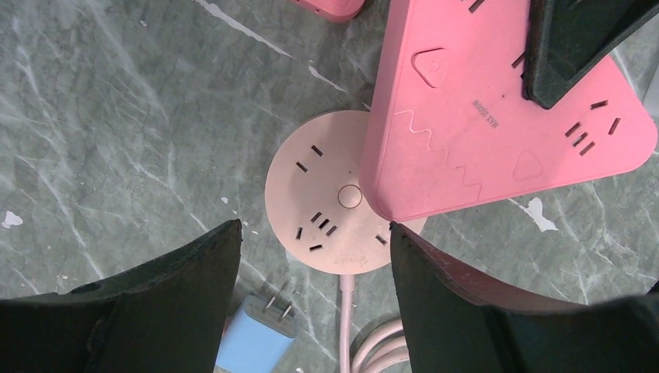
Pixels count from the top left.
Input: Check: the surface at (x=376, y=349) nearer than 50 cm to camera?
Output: Yes.
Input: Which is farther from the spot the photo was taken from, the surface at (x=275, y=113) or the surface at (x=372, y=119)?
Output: The surface at (x=275, y=113).
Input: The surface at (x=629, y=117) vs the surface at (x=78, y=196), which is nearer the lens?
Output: The surface at (x=629, y=117).
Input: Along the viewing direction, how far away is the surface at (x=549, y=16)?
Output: 12.5 cm.
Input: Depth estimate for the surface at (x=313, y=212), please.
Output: 19.9 cm.
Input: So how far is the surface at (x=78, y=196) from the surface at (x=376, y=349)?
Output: 23.5 cm.
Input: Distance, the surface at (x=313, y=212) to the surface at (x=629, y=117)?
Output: 15.9 cm.
